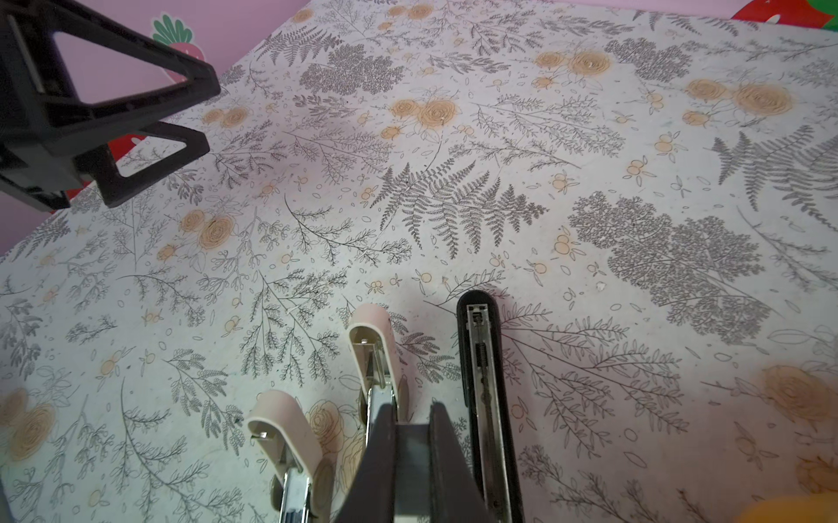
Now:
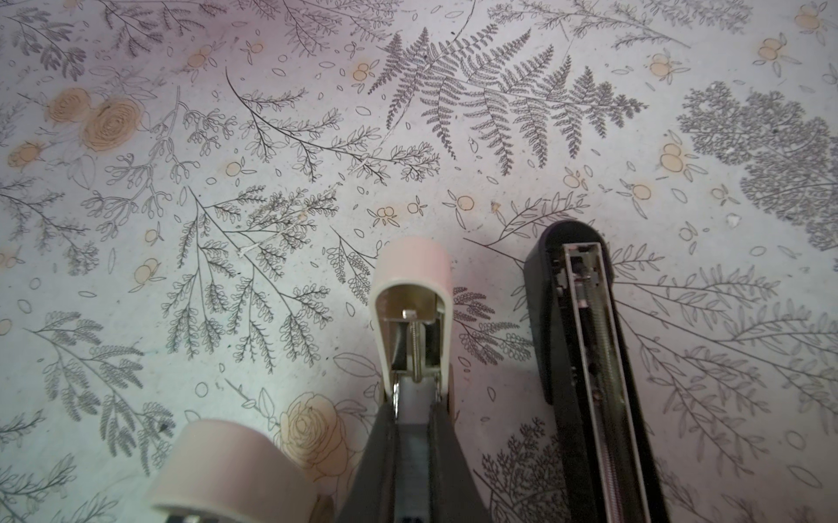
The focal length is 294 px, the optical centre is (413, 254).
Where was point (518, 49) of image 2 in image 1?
[466, 175]
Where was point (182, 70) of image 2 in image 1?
[259, 196]
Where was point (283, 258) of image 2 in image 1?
[312, 314]
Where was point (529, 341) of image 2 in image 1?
[459, 368]
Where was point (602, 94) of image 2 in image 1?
[519, 202]
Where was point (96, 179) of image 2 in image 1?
[205, 267]
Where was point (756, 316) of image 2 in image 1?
[611, 351]
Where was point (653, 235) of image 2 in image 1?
[546, 297]
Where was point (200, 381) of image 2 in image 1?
[260, 392]
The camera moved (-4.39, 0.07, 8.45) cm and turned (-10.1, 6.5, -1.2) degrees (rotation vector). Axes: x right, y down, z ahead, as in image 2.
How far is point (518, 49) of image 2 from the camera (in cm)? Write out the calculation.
Match in image 1: (466, 175)
Lens distortion: small, but non-square pixels can throw off triangulation
Depth by eye ≈ 18.3 cm
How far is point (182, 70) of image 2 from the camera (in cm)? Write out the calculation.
Match in image 1: (259, 196)
Lens distortion: small, but non-square pixels can throw off triangulation
Depth by eye ≈ 19.9 cm
